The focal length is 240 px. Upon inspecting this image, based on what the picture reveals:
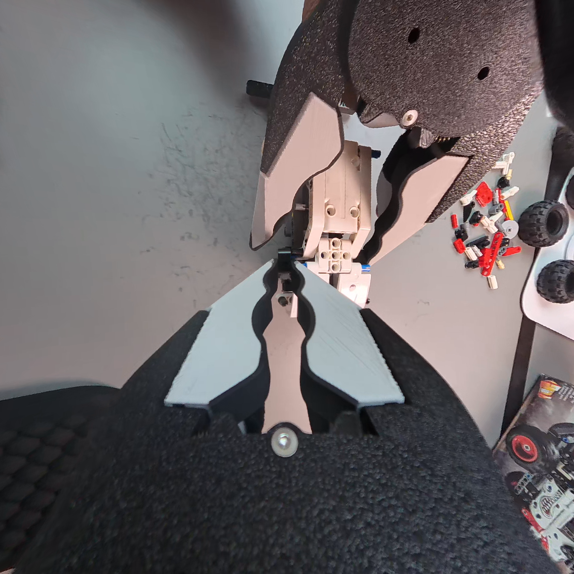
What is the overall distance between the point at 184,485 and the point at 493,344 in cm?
39.9

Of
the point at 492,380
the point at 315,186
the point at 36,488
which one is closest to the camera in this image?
the point at 315,186

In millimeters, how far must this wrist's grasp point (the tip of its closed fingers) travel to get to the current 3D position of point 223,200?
105

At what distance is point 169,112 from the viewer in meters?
0.20

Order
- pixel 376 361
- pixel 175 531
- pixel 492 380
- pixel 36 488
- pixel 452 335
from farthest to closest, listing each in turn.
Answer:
pixel 492 380, pixel 452 335, pixel 36 488, pixel 376 361, pixel 175 531

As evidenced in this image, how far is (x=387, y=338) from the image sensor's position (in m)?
0.08

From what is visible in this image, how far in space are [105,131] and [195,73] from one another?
0.284 feet

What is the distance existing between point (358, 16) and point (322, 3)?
1.3 cm

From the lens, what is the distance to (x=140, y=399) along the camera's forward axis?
0.209ft

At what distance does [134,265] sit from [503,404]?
0.48 metres

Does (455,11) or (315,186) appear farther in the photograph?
(315,186)

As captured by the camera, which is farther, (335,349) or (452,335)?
(452,335)

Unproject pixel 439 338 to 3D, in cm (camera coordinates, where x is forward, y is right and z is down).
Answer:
(29.2, 18.5, 6.3)

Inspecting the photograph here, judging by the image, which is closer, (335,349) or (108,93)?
(335,349)

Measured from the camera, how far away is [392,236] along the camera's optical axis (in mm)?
154

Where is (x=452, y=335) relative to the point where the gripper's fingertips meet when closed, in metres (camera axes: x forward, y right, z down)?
(0.145, 0.204, 0.075)

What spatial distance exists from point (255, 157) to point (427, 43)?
6.33 inches

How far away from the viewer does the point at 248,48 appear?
207mm

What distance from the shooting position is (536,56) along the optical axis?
83 millimetres

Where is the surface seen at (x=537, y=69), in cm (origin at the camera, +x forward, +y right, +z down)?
(8.6, 8.9, -7.7)

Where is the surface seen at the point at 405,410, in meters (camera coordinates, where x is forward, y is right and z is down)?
(0.062, 0.030, 0.032)

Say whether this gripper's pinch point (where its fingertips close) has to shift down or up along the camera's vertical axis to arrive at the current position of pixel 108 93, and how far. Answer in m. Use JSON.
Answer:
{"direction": "up", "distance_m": 0.134}

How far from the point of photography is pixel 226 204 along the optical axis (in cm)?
21.5

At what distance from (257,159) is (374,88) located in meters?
0.15

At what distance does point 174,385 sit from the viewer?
0.07 meters

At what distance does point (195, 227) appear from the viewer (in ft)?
0.69

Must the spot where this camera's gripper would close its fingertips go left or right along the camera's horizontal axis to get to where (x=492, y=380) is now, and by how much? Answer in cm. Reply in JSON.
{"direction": "right", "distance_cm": 27.5}
